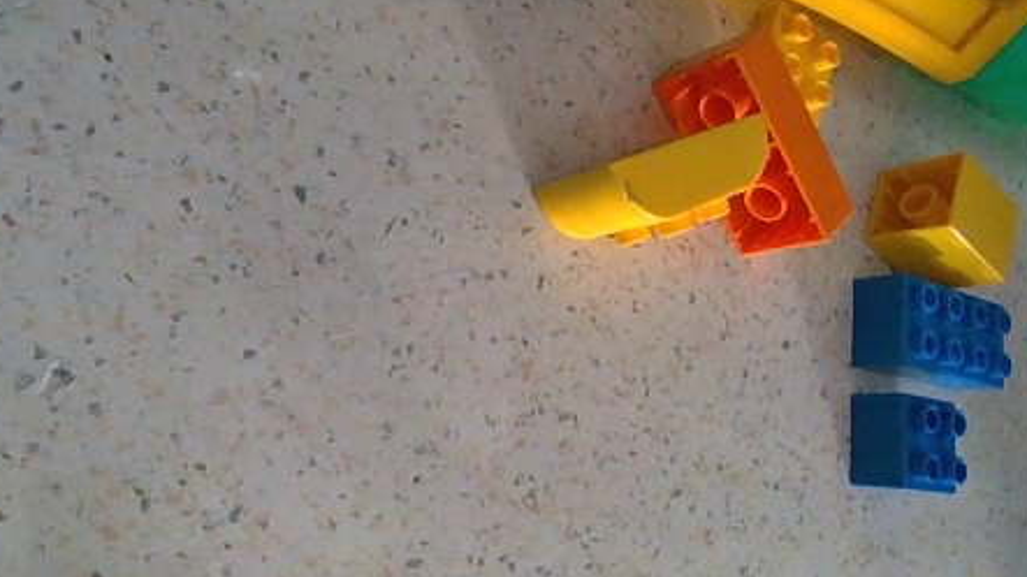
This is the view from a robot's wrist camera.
1. Which horizontal direction does the yellow bin at 944,3 take toward the orange lego at 773,72 in this image, right or left?
a: left b: right
a
2. Which vertical direction in the frame gets the blue lego at 916,327 over to the orange lego at 773,72?
a: up b: down
a
3. Compared with 0.5 in, is the blue lego at 916,327 wider?
a: Yes b: No
a
